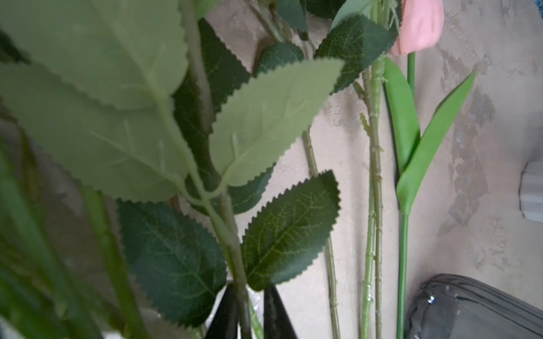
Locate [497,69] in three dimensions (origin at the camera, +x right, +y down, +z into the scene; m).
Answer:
(0.267, -0.111, 0.284)

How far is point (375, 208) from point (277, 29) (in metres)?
0.14

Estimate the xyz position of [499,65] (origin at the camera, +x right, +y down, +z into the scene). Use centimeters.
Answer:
(27.3, -11.6, 28.7)

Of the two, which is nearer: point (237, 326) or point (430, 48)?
point (237, 326)

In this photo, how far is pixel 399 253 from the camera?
19.8cm

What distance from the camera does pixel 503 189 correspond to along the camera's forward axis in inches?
12.15

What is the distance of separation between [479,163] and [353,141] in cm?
20.7

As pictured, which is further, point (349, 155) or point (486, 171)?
point (486, 171)

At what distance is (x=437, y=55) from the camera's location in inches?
8.55

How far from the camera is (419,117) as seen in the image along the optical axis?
0.673 feet

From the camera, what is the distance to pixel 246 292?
0.268ft

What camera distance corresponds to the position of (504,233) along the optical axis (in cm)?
31.7

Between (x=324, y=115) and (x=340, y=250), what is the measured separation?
0.297 feet

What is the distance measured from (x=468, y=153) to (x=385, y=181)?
143mm

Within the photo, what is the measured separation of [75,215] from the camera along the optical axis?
0.269ft

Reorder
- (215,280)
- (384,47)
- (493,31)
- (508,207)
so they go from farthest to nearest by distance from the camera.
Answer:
(508,207)
(493,31)
(384,47)
(215,280)

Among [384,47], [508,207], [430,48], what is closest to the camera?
[384,47]

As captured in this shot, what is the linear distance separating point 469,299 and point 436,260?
46 mm

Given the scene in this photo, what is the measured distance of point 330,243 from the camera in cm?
15.3

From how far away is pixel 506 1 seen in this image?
289 mm

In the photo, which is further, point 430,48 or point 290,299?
point 430,48

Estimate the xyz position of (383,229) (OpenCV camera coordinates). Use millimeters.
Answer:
(90, 46, 185)

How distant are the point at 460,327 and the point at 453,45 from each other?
237 mm
